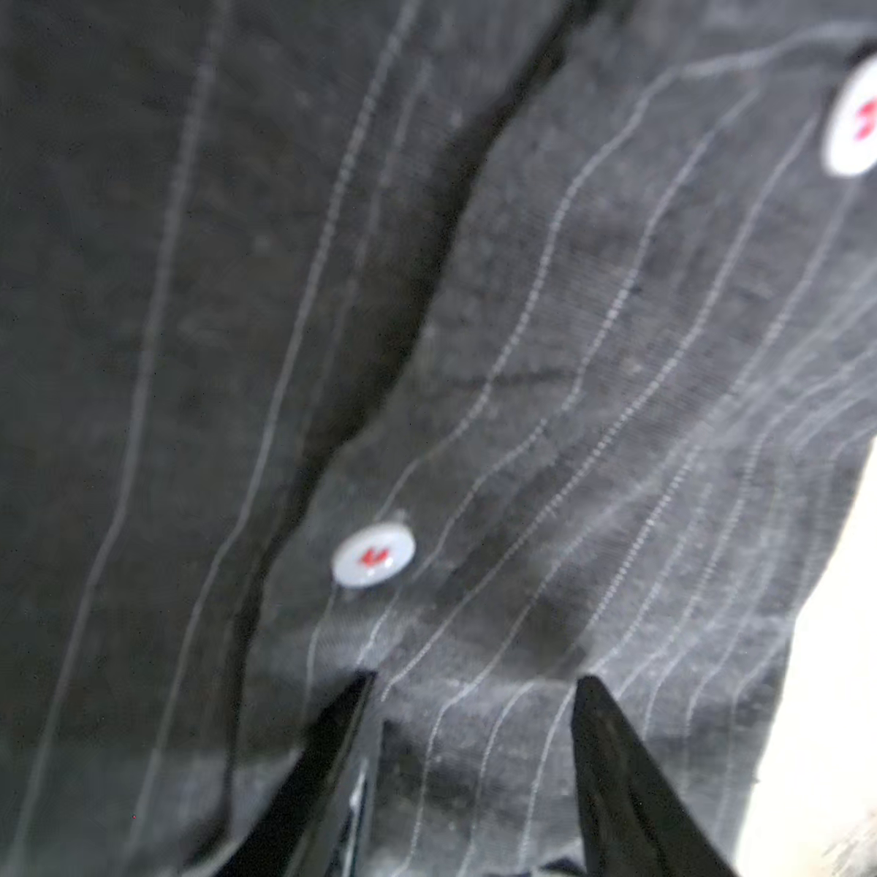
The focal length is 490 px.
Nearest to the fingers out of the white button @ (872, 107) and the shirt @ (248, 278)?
shirt
